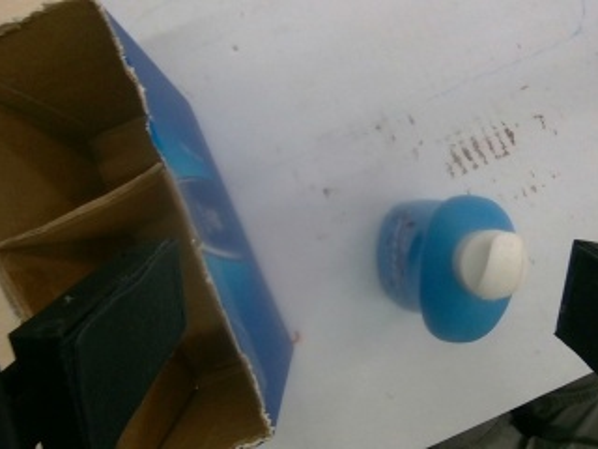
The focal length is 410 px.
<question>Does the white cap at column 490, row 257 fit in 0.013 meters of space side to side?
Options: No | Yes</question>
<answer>No</answer>
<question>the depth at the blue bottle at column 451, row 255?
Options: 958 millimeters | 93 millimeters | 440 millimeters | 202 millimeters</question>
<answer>202 millimeters</answer>
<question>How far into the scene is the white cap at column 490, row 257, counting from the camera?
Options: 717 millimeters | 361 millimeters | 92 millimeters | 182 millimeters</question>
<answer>182 millimeters</answer>
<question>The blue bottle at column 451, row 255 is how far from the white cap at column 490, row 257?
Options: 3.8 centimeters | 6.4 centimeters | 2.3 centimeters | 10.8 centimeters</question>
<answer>2.3 centimeters</answer>
